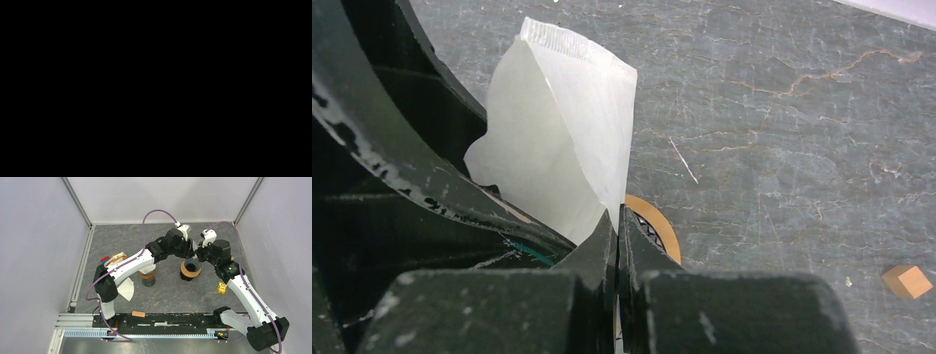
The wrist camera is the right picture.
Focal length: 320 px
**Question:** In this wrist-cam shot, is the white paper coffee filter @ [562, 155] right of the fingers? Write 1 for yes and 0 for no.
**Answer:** 0

